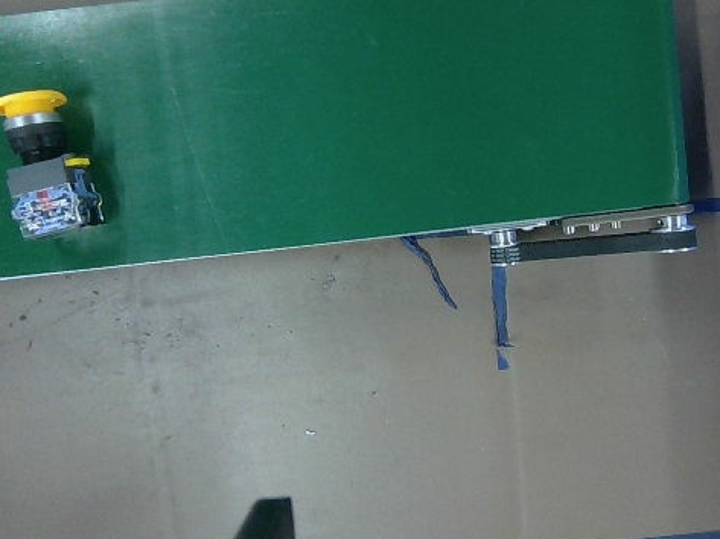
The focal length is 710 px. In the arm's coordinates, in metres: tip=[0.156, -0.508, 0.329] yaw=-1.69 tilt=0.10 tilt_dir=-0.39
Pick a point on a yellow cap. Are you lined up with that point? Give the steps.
Yellow cap: pixel (29, 102)
Going straight down, the gripper lands at: (460, 331)
Error right in the image ≈ -0.241 m
Error up in the image ≈ 0.146 m
Image right, in the arm's axes = (cos(yaw), sin(yaw)) = (cos(-1.69), sin(-1.69)) = (-0.119, -0.993)
Image up, in the arm's axes = (-sin(yaw), cos(yaw)) = (0.993, -0.119)
Move = error right × image right + error up × image up = -0.241 × (-0.119, -0.993) + 0.146 × (0.993, -0.119) = (0.174, 0.222) m
Target = tip + move = (0.156, -0.508) + (0.174, 0.222) = (0.330, -0.286) m
Length of the move = √(0.174² + 0.222²) = 0.282 m
Lined up (within 0.02 m)? 0.282 ≥ 0.02, so no
